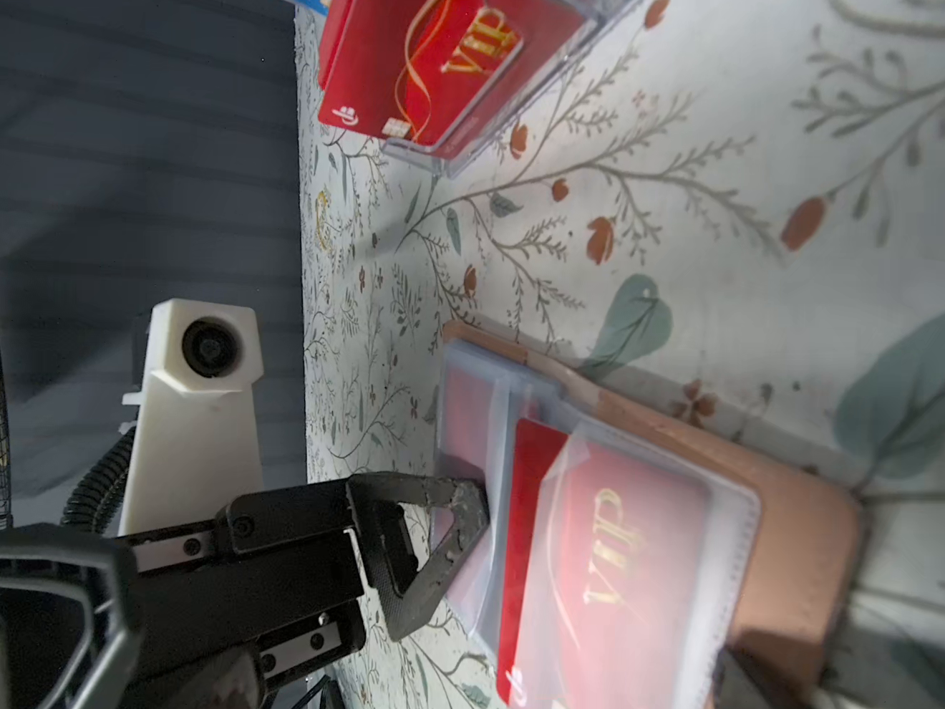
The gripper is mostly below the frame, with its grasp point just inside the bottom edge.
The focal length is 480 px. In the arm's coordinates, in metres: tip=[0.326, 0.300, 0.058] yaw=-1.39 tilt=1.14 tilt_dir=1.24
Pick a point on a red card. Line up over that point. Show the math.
Red card: pixel (538, 438)
Where the gripper would land: (622, 633)
Offset right in the image ≈ -0.032 m
Offset up in the image ≈ 0.040 m
Image right, in the arm's axes = (cos(yaw), sin(yaw)) = (cos(-1.39), sin(-1.39)) = (0.180, -0.984)
Image up, in the arm's axes = (-sin(yaw), cos(yaw)) = (0.984, 0.180)
Move = offset right × image right + offset up × image up = -0.032 × (0.180, -0.984) + 0.040 × (0.984, 0.180) = (0.034, 0.039) m
New position = tip + move = (0.326, 0.300) + (0.034, 0.039) = (0.360, 0.339) m
Length of the move = √(0.034² + 0.039²) = 0.052 m
Already lined up (within 0.02 m)? 0.052 ≥ 0.02, so no
